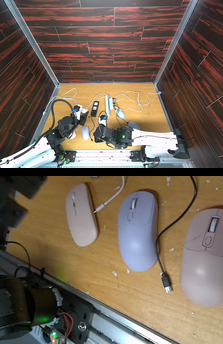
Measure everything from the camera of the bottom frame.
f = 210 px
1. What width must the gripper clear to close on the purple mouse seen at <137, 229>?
0.056 m.
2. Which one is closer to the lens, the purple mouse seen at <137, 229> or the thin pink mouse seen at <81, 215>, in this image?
The purple mouse.
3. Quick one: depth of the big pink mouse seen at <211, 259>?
0.228 m.
